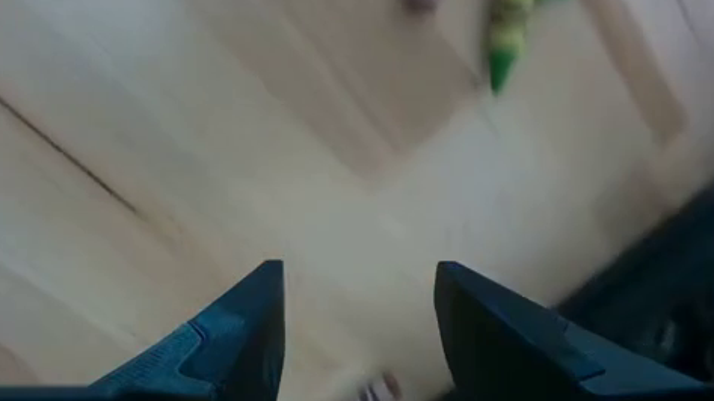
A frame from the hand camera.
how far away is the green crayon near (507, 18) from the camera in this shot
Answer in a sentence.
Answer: Looking through the camera, the green crayon near (507, 18) is about 142 millimeters away.
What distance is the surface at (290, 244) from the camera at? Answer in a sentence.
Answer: The range from the camera to the surface at (290, 244) is 161 millimeters.
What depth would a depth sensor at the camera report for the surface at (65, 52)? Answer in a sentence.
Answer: From the look of it, the surface at (65, 52) is 125 millimeters from the camera.
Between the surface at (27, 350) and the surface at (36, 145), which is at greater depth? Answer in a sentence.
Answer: Looking at the surface at (27, 350) and the surface at (36, 145), the one further back is the surface at (27, 350).
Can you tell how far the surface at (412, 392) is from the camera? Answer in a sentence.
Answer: The camera is separated from the surface at (412, 392) by 198 millimeters.
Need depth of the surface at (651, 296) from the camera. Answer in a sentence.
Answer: The range from the camera to the surface at (651, 296) is 174 millimeters.
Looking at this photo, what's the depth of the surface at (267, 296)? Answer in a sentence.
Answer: The surface at (267, 296) has a depth from the camera of 84 millimeters.
